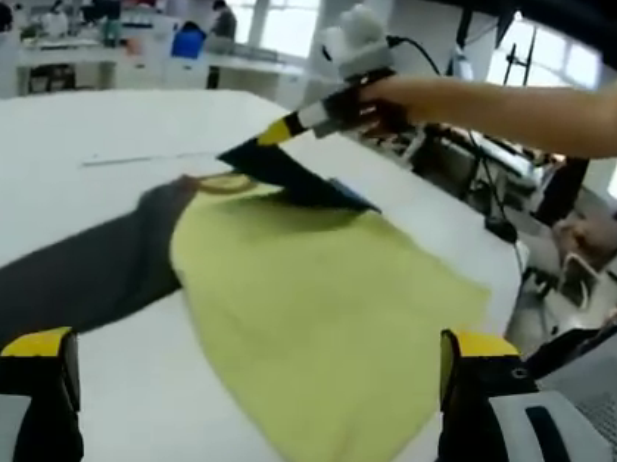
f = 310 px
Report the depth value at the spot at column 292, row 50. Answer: Around 4717 millimeters.
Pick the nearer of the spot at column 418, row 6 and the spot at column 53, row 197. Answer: The spot at column 53, row 197.
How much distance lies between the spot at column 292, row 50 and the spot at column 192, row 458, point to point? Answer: Around 5582 millimeters.
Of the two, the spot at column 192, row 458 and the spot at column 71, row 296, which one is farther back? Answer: The spot at column 71, row 296.
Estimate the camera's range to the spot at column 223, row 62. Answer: Around 2575 millimeters.
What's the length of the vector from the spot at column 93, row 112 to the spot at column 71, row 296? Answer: Around 624 millimeters.
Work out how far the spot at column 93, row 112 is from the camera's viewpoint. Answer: Around 606 millimeters.
